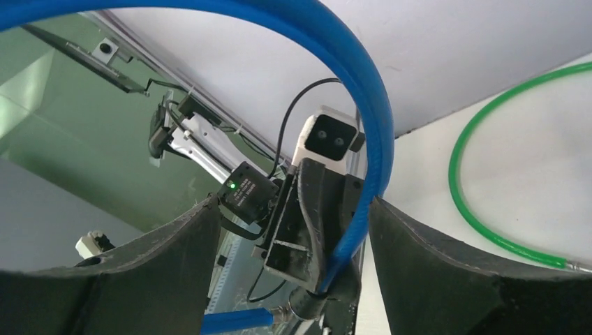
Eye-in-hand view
Operator: Can you tell how far the surface at (556,243) is from the camera?
Robot: around 33.7 cm
Operator: how far away is the surface at (506,40) from the camera in this shot
Robot: around 51.2 cm
Operator: please estimate depth for the surface at (1,153)
Robot: around 173.2 cm
